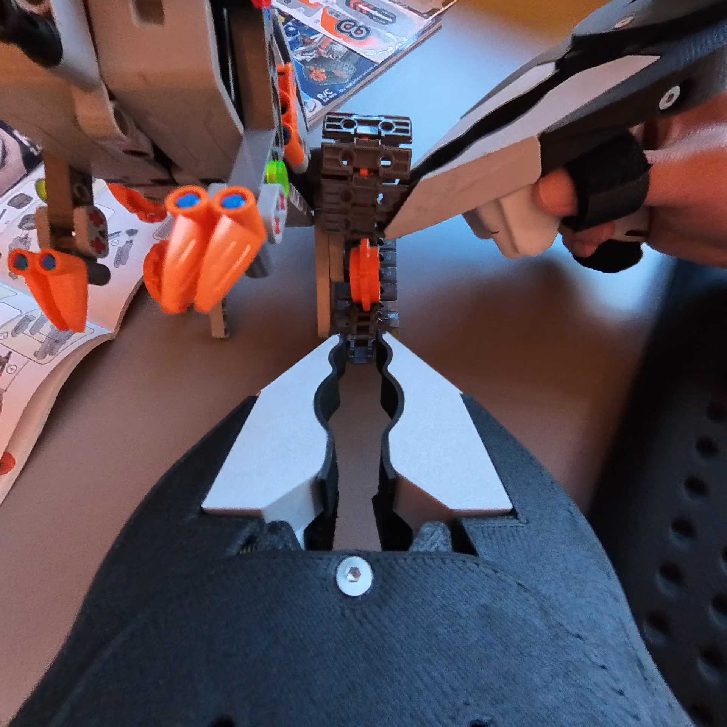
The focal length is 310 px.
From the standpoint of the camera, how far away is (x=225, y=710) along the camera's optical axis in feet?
0.125

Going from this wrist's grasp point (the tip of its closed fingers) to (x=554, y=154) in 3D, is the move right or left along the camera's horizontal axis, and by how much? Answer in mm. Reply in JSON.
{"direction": "right", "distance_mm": 69}

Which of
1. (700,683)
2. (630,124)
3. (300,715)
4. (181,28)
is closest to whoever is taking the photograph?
(300,715)

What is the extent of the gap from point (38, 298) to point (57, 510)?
5.47 inches

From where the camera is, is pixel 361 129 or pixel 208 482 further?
pixel 361 129

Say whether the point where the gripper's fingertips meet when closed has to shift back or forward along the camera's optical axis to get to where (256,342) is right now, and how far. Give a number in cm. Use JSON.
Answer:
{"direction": "forward", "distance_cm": 3.7}

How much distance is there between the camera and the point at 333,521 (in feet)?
0.531

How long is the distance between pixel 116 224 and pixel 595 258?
30.9 centimetres

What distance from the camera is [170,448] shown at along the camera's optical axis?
17.2 cm

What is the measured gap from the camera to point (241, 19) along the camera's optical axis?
71 millimetres

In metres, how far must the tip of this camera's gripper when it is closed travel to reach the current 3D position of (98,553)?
0.176

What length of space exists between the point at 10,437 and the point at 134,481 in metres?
0.065

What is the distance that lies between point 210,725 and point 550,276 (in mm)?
244

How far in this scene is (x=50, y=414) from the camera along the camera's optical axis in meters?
0.176

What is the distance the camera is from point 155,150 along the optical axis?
0.085 meters

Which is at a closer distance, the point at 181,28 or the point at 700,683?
the point at 181,28

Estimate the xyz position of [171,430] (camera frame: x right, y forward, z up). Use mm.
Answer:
(-110, 175, -38)

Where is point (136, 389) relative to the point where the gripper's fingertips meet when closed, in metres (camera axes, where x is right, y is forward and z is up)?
(-0.134, 0.028, -0.030)

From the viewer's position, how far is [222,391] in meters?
0.181

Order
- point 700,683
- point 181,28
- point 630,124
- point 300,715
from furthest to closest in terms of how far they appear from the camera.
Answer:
point 700,683, point 630,124, point 181,28, point 300,715

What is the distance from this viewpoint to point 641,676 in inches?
1.69

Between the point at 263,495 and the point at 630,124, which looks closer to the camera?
the point at 263,495

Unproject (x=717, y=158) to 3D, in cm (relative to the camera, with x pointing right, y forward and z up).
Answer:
(13.5, 11.6, 7.8)

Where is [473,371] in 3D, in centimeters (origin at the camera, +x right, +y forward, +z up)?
(6.7, 18.6, -0.5)

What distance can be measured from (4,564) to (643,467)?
1.077 feet

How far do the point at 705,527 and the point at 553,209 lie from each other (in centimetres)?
16.4

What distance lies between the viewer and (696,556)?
140 millimetres
